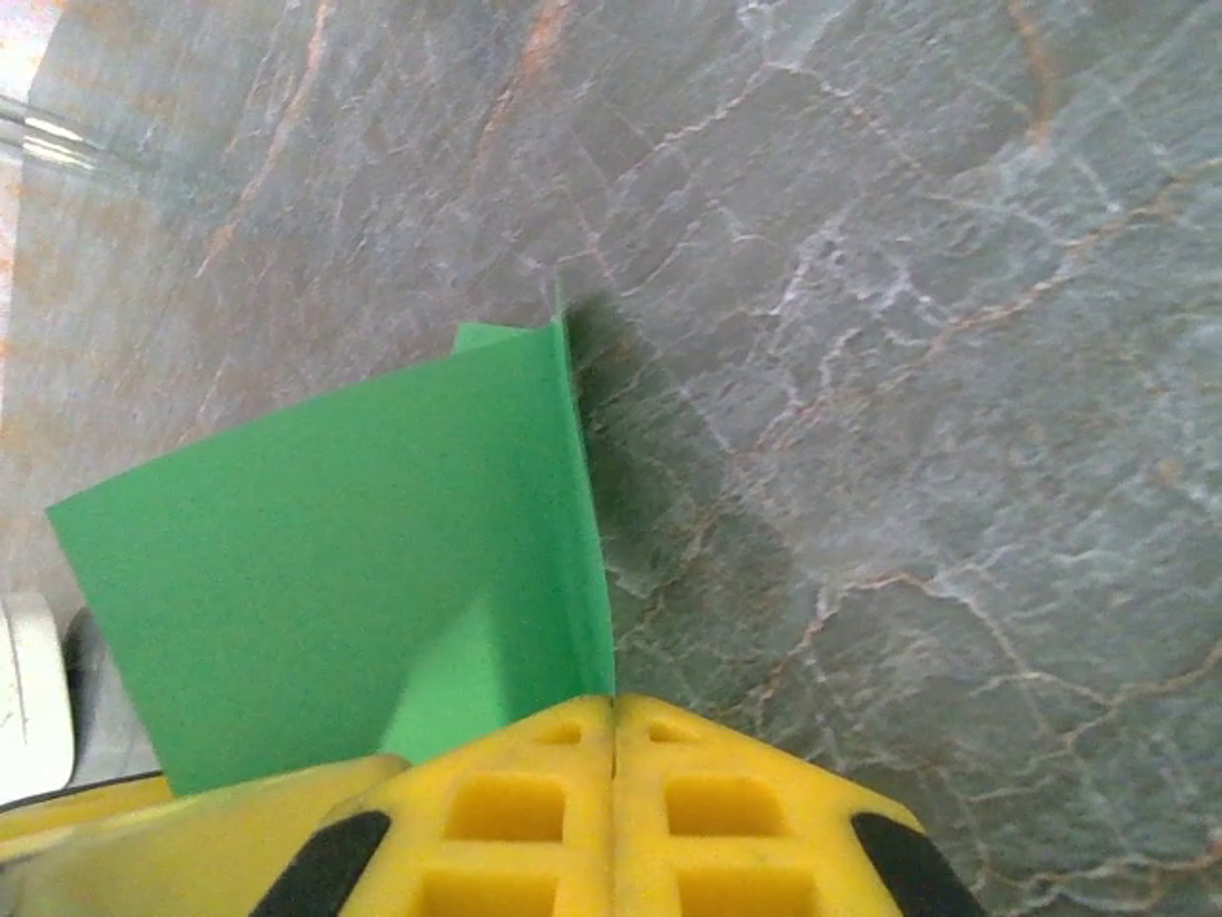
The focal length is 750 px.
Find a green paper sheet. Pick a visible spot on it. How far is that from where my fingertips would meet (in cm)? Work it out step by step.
Where the fingertips would meet: at (621, 733), depth ≈ 9.3 cm
Green paper sheet: at (354, 574), depth ≈ 11.3 cm
Forward = object depth − fingertip depth = 11.3 − 9.3 = 2.0 cm
Right of the fingertips ≈ -4.1 cm
Down from the fingertips ≈ -1.7 cm
Distance = √(forward² + right² + down²) = √(2.0² + (-4.1)² + (-1.7)²) = 4.9 cm
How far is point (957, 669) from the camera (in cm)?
8.6
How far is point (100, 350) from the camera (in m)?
0.353
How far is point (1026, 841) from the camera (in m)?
0.080
